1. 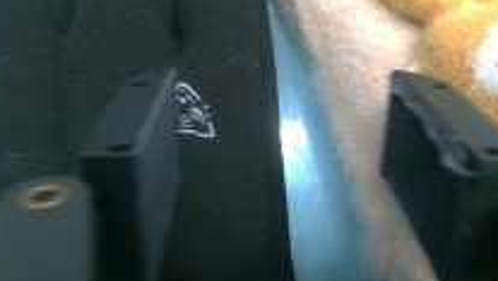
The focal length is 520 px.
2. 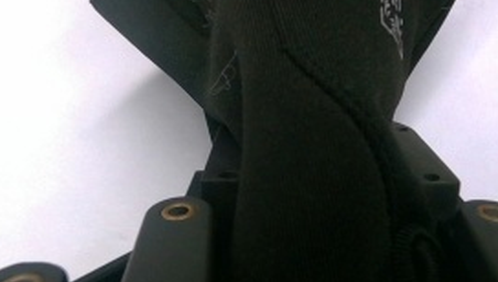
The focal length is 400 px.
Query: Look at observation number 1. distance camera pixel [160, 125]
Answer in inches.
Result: 3.5
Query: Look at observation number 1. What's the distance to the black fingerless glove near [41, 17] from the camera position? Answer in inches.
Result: 4.7
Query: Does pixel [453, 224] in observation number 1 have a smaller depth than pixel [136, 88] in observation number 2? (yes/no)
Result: yes
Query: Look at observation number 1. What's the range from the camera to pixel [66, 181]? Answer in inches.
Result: 3.0
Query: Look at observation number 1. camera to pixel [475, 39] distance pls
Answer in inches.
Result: 3.7
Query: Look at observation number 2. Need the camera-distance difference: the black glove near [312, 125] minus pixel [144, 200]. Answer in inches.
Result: -2.7
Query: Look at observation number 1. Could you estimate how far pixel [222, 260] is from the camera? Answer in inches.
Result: 4.5
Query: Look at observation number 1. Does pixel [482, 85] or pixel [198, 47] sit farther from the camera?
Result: pixel [198, 47]
